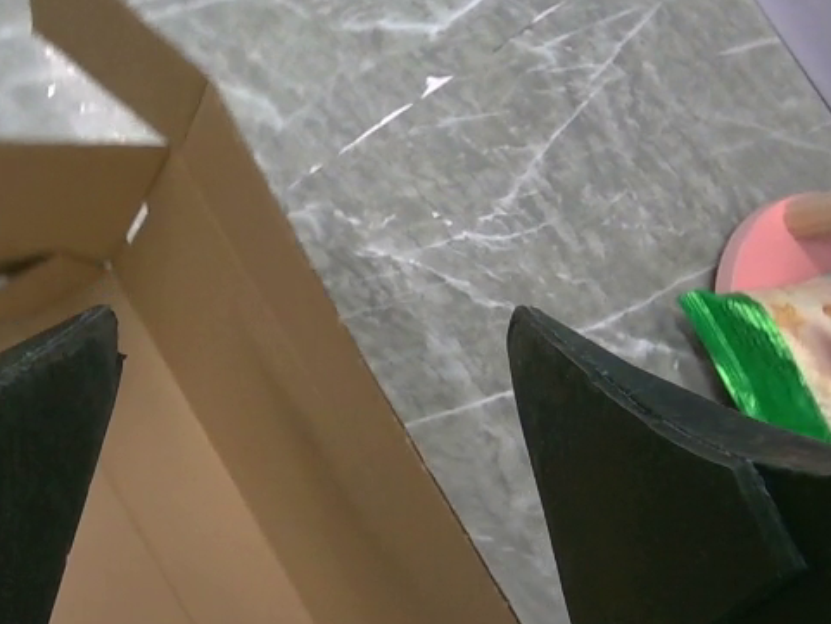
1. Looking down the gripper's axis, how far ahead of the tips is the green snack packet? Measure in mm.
130 millimeters
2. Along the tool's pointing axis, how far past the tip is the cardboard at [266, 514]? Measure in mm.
42 millimeters
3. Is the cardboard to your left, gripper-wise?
yes
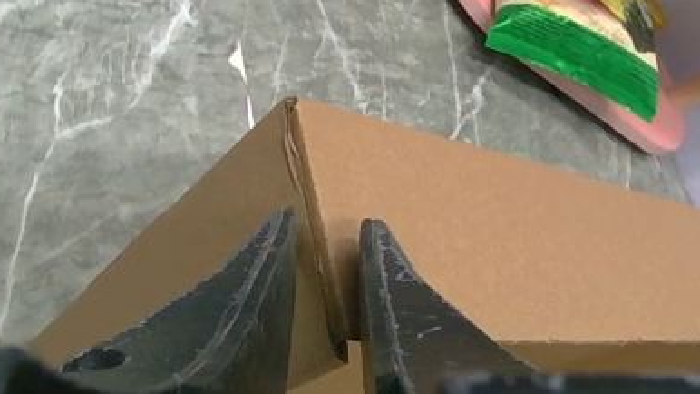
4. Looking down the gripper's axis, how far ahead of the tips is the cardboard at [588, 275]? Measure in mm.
23 millimeters
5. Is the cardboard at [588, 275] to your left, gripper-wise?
no
